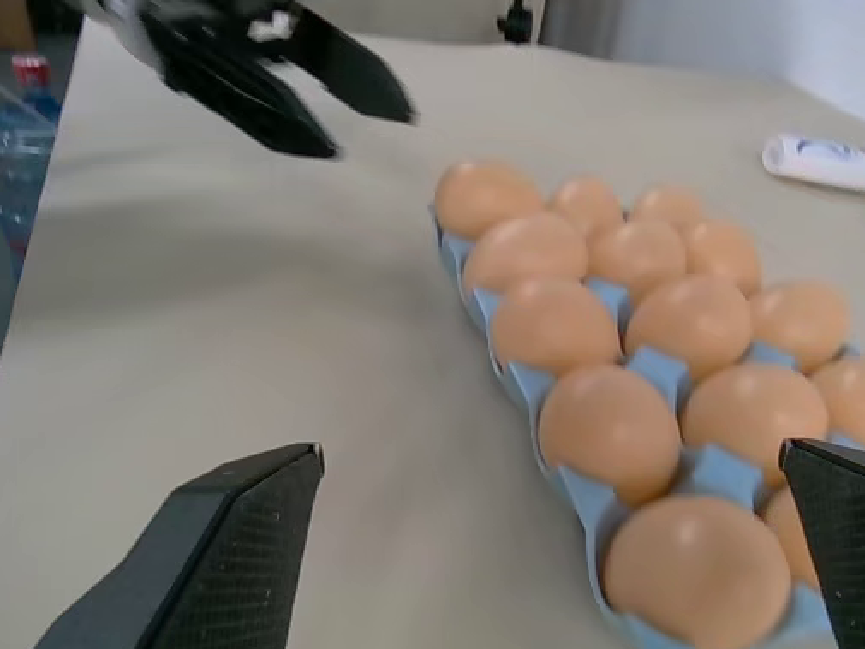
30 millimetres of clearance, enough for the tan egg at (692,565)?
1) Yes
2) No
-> 2
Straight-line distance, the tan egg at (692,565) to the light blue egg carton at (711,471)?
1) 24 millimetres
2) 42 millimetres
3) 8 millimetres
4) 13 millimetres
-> 2
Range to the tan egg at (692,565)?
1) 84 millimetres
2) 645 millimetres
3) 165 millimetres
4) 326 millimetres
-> 3
